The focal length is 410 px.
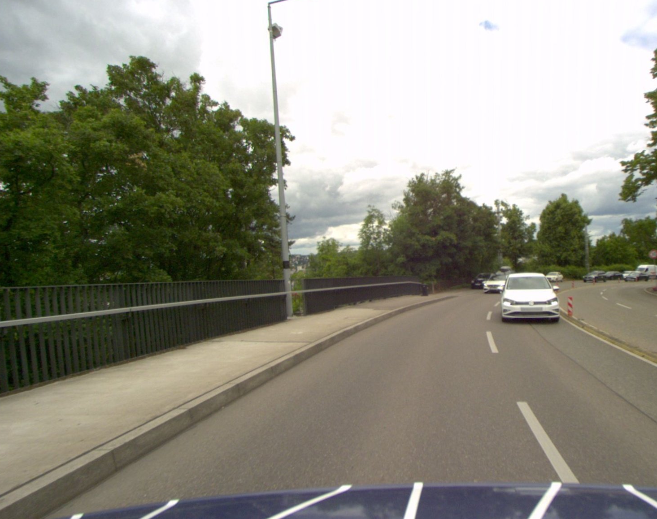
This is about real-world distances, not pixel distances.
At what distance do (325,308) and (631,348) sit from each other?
10687 millimetres

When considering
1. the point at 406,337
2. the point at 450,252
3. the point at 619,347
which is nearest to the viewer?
the point at 619,347

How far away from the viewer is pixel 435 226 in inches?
1262

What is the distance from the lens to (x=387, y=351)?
29.3ft

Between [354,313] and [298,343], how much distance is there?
6.79 metres

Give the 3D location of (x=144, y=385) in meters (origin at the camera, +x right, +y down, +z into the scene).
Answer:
(-2.52, 1.83, 6.53)

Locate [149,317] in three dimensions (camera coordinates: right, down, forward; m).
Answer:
(-2.99, 1.05, 8.03)

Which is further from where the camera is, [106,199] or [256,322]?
[106,199]

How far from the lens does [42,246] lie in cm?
889

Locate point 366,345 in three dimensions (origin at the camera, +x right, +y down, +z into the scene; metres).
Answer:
(0.99, 2.07, 9.71)

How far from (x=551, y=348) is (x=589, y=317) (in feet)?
22.5

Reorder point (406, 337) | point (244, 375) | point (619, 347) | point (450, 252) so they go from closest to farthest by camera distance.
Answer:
1. point (244, 375)
2. point (619, 347)
3. point (406, 337)
4. point (450, 252)

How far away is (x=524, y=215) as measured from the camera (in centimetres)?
5251

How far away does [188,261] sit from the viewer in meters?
15.4

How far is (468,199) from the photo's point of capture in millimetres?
35333

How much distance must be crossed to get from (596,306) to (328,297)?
43.1 ft

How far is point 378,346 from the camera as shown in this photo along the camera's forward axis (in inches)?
376

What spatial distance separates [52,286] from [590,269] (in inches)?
2717

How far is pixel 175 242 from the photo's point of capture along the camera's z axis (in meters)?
14.0

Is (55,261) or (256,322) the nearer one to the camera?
(55,261)

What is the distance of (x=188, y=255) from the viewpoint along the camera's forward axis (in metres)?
15.1

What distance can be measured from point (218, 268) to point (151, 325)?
9.95 metres

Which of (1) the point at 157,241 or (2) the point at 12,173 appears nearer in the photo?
(2) the point at 12,173
